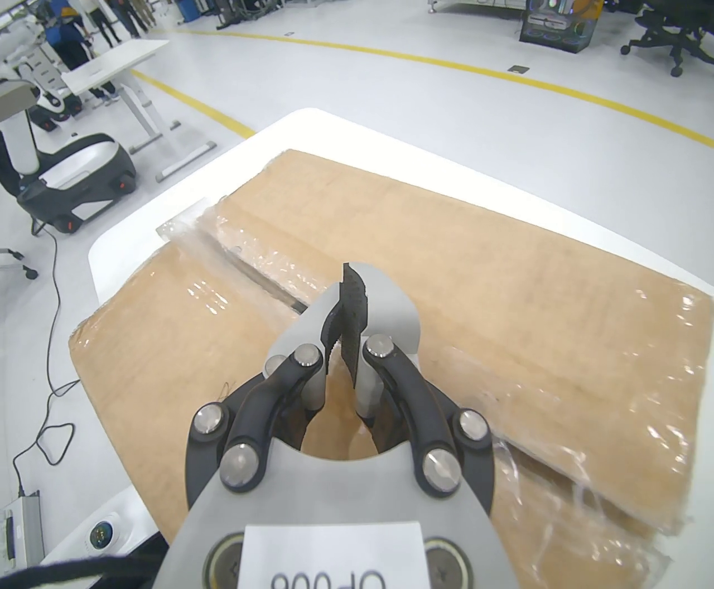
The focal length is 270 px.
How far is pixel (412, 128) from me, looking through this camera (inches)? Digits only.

61.0

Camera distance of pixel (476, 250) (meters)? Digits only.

0.152

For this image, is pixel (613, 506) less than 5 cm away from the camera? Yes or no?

No

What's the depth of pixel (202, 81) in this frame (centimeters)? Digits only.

260.9

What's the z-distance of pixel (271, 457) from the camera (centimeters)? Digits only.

6.1

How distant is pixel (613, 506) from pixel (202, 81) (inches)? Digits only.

144.9

